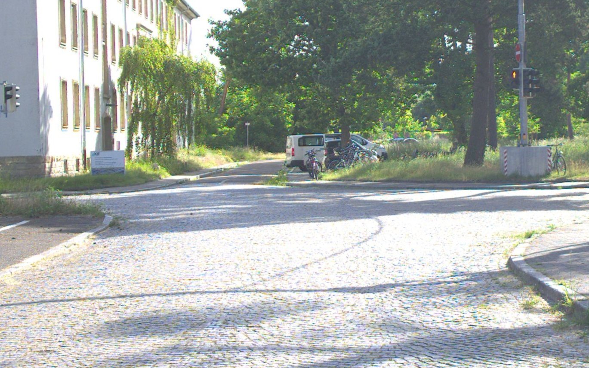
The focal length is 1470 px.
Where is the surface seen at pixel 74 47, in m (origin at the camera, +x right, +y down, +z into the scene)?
(-9.19, -5.70, 61.83)

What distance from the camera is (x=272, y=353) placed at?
35.0 ft

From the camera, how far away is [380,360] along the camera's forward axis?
1023 cm

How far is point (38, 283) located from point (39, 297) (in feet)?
7.11

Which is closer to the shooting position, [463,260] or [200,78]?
[463,260]

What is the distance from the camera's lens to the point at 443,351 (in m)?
10.6

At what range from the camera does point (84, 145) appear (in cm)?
6381

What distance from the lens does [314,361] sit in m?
10.2

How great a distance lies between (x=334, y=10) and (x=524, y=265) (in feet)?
161

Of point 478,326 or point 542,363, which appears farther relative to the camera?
point 478,326

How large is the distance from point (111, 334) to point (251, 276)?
15.4ft

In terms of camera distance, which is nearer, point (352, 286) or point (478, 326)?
point (478, 326)

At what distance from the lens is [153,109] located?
7615 centimetres

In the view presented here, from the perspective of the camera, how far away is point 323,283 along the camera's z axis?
15.6 metres

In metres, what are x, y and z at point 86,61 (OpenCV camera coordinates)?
(-9.08, -5.32, 64.58)

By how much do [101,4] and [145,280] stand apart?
5367cm

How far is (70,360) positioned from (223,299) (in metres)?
3.78

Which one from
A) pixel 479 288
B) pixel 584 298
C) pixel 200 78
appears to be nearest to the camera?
pixel 584 298

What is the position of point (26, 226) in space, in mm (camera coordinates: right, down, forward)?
(-4744, 755, 26301)

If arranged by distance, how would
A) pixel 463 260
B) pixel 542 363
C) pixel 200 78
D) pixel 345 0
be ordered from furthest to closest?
1. pixel 200 78
2. pixel 345 0
3. pixel 463 260
4. pixel 542 363

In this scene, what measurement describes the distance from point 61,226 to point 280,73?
126 ft

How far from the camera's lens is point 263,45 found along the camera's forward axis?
6580 centimetres

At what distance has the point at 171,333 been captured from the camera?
11.8 meters
